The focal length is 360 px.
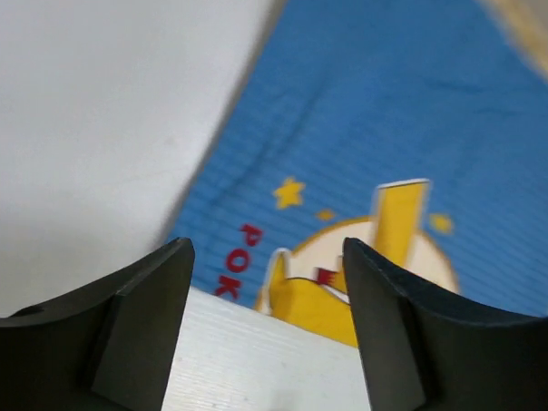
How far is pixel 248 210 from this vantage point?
0.277m

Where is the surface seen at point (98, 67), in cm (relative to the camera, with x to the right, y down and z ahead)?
(-11.6, -9.1, 23.4)

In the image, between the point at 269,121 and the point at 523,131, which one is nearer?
the point at 269,121

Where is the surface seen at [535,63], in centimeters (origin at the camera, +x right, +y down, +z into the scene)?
(29.0, -15.8, 38.5)

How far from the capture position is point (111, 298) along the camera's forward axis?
0.084 m

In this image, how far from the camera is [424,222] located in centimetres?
35.2

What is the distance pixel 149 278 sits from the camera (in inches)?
3.99

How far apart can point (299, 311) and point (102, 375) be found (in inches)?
9.46

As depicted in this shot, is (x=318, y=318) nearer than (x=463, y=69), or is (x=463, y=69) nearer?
(x=318, y=318)

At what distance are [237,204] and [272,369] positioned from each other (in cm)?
14.4

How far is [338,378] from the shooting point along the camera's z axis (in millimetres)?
325

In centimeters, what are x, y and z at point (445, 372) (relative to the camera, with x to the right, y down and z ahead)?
(2.9, 2.9, 6.0)

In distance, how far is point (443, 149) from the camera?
0.354 m

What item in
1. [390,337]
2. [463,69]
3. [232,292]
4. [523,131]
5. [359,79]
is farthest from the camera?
[523,131]

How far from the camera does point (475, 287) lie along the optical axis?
1.277 feet

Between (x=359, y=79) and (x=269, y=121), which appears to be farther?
(x=359, y=79)

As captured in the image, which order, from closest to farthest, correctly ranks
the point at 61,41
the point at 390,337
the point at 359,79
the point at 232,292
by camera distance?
1. the point at 390,337
2. the point at 61,41
3. the point at 232,292
4. the point at 359,79

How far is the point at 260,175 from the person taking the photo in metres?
0.278

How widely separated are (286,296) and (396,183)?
149 millimetres

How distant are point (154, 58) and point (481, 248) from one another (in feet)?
1.230

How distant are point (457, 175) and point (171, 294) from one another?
33.8cm

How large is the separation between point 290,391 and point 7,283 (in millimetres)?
229

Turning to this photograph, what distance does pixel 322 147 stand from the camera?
29.9 cm
